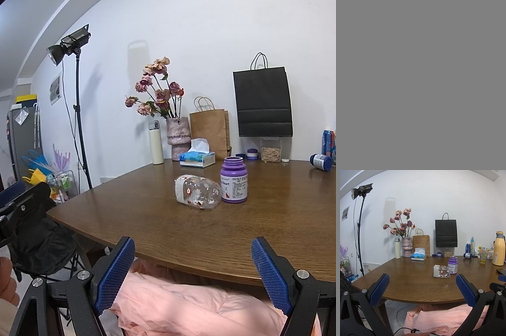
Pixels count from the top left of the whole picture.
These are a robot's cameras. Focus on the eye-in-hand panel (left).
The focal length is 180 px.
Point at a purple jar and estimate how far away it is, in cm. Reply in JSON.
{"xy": [234, 179], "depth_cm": 37.7}
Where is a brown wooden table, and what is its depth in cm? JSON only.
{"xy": [283, 225], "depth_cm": 29.0}
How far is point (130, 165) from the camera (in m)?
1.277
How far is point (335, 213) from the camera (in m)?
0.291
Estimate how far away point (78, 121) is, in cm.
89.6
